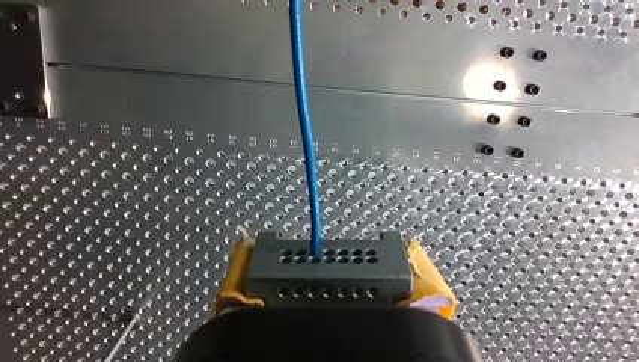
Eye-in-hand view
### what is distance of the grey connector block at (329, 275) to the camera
Around 10.8 cm.

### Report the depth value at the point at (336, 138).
Around 43.7 cm.

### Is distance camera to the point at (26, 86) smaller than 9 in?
No.

